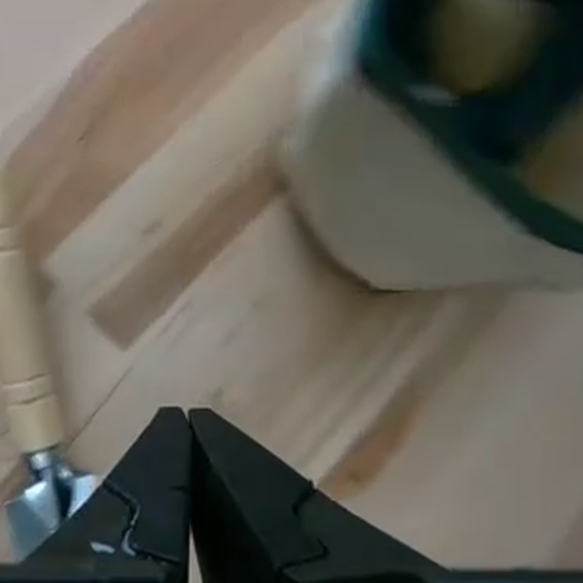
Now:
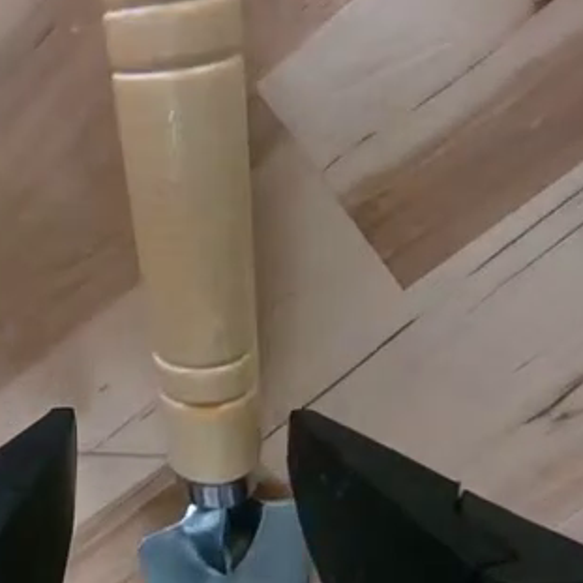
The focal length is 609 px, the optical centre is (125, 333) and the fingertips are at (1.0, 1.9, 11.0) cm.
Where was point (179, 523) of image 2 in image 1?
[27, 490]
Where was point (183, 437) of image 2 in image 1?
[20, 424]
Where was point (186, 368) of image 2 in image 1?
[16, 383]
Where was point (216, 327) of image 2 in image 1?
[29, 359]
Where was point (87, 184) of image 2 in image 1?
out of view
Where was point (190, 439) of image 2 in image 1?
[23, 424]
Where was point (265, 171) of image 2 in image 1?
[45, 307]
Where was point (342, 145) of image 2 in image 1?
[82, 286]
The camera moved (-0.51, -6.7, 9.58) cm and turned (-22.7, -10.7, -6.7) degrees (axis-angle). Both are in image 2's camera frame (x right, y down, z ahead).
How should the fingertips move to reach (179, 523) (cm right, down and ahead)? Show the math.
Same point in image 1: (27, 490)
Lens distortion: small
Corrected for the turn = (27, 490) rotated by (22.7, 10.7, 6.7) degrees = (141, 239)
Shift in y = 239 − 523 = -284 px
Pixels from centre = 239 − 333 = -94 px
Depth = (focal length × move down − pixels from centre × move ahead) / shift = (609 × (-6.7) − (-94) × 9.58) / (-284) = (-4080.3 − (-900.52)) / (-284) = -3179.78 / (-284) = 11.2 cm
Right of the camera = (x − centre x) × depth / focal length = (179 − 125) × 11.2 / 609 = 1.0 cm
Down from the camera = (y − centre y) × depth / focal length = (523 − 333) × 11.2 / 609 = 3.5 cm
Offset = (right, down, depth) − fingertips = (1.0, 3.5, 11.2) − (1.0, 1.9, 11.0) = (0.0, 1.6, 0.2) cm
Is that point where the fingertips would close? maybe
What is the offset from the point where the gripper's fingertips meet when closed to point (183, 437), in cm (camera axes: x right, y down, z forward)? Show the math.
Same point in image 1: (20, 424)
Lens distortion: small
Corrected for the turn = (20, 424) rotated by (22.7, 10.7, 6.7) degrees = (139, 173)
Shift in y = 173 − 437 = -264 px
Pixels from centre = 173 − 333 = -160 px
Depth = (focal length × move down − pixels from centre × move ahead) / shift = (609 × (-6.7) − (-160) × 9.58) / (-264) = (-4080.3 − (-1532.8)) / (-264) = -2547.5 / (-264) = 9.6 cm
Right of the camera = (x − centre x) × depth / focal length = (183 − 125) × 9.6 / 609 = 0.9 cm
Down from the camera = (y − centre y) × depth / focal length = (437 − 333) × 9.6 / 609 = 1.6 cm
Offset = (right, down, depth) − fingertips = (0.9, 1.6, 9.6) − (1.0, 1.9, 11.0) = (-0.1, -0.3, -1.4) cm
Is that point where the fingertips would close? yes
